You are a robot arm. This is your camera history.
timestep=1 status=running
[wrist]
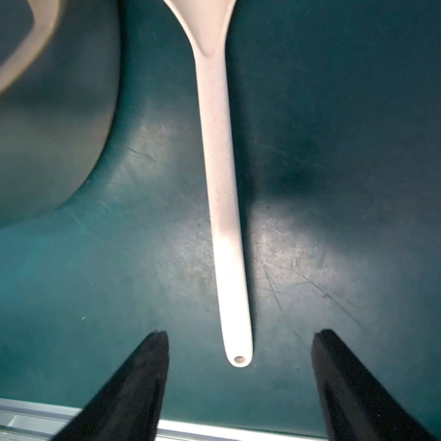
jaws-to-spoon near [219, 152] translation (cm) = left 1.0, up 5.1 and forward 8.1
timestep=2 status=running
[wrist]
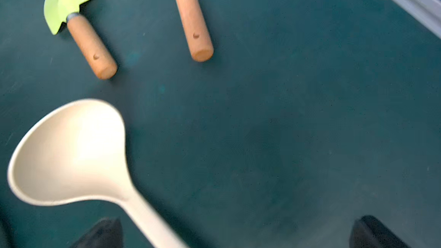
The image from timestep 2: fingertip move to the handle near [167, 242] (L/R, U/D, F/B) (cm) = left 5.4, down 11.0 and forward 7.4
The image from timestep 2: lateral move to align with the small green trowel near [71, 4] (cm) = left 20.6
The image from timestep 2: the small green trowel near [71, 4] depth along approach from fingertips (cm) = 27.3
